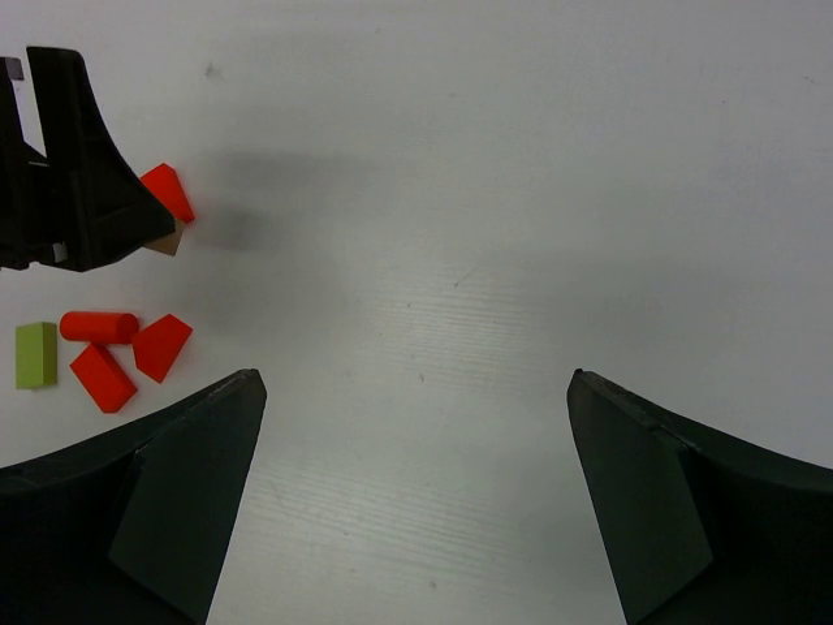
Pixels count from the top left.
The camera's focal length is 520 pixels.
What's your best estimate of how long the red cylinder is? About 56 mm.
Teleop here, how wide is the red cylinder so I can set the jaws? About 23 mm.
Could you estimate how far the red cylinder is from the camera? About 372 mm.
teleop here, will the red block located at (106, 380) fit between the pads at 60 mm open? Yes.
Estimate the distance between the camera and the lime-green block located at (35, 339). About 394 mm.
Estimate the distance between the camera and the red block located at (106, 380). About 378 mm.
